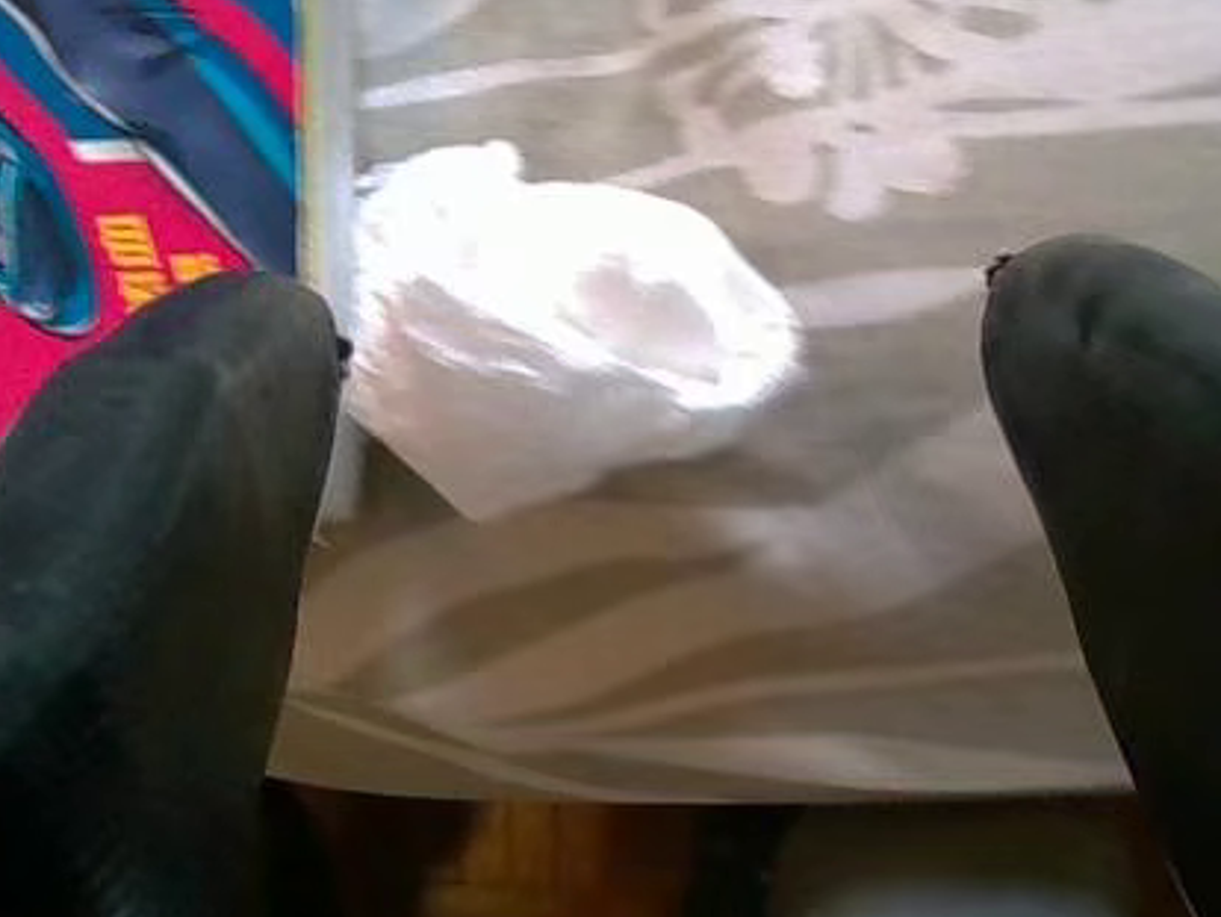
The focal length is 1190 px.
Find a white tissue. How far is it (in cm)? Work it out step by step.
Pixel: (552, 334)
Endpoints: (507, 146), (606, 473)
Apparent size = sqrt((606 - 507)**2 + (473 - 146)**2) = 342 px
True size ~ 4.1 cm
Depth = focal length * true size / apparent size = 1190 * 4.1 / 342 = 14.3 cm
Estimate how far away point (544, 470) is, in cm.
14.4
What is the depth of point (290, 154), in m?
0.14
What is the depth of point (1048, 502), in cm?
9.2
